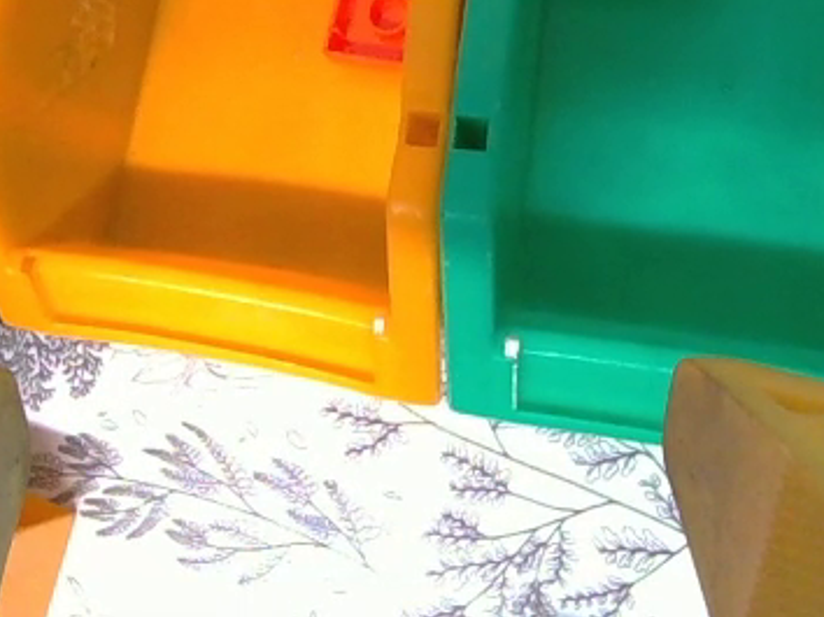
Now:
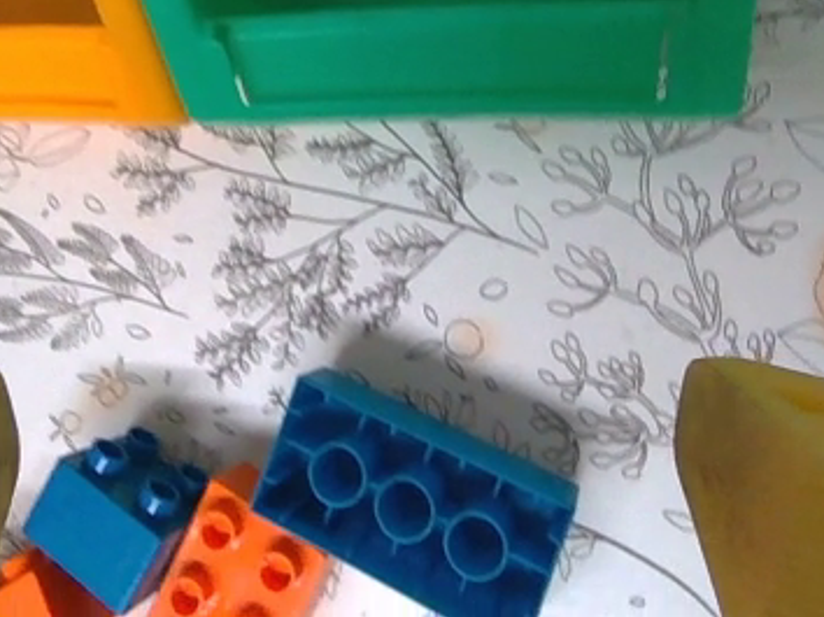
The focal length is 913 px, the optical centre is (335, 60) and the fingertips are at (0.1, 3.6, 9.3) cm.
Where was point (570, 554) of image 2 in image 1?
out of view
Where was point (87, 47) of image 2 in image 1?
[362, 331]
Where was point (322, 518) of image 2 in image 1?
out of view
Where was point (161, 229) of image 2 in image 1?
[369, 480]
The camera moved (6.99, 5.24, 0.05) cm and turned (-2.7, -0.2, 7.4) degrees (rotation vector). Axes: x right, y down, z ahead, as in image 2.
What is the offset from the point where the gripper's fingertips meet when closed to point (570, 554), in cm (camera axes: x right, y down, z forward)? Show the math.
In image 1: out of view, so can't triangulate
Estimated depth ≈ 20.0 cm
Right of the camera ≈ 5.2 cm
Down from the camera ≈ 11.0 cm
From the fingertips = (right, down, depth) − fingertips = (5.2, 11.0, 20.0) − (0.1, 3.6, 9.3) = (5.1, 7.4, 10.7) cm
Between the fingers? no
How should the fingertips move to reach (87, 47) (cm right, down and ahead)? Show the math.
In image 1: (362, 331)
Lens distortion: small
Corrected for the turn = (362, 331) rotated by (2.7, 0.2, -7.4) degrees = (396, 279)
Parallax in x = 396 − 87 = 309 px
Pixels from centre = 396 − 335 = 61 px
Depth = (focal length × move right − pixels from centre × move ahead) ÷ parallax = (913 × 6.99 − 61 × 0.05) ÷ 309 = (6381.87 − 3.05) ÷ 309 = 6378.82 ÷ 309 = 20.6 cm
Right of the camera = (x − centre x) × depth ÷ focal length = (87 − 335) × 20.6 ÷ 913 = -5.6 cm
Down from the camera = (y − centre y) × depth ÷ focal length = (47 − 60) × 20.6 ÷ 913 = -0.3 cm
From the fingertips = (right, down, depth) − fingertips = (-5.6, -0.3, 20.6) − (0.1, 3.6, 9.3) = (-5.7, -3.9, 11.3) cm
Between the fingers? no
